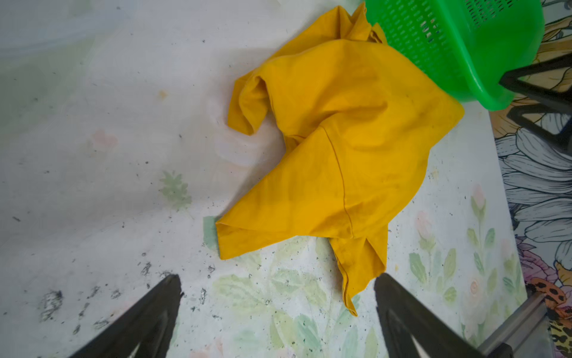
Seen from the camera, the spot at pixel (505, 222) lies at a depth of 43 centimeters.
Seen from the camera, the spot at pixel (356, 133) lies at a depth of 20 centimeters.
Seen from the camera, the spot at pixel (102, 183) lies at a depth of 16 centimeters.
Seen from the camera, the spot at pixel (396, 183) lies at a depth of 22 centimeters.
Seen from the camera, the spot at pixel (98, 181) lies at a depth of 16 centimeters.
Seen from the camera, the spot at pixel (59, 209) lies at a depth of 15 centimeters.
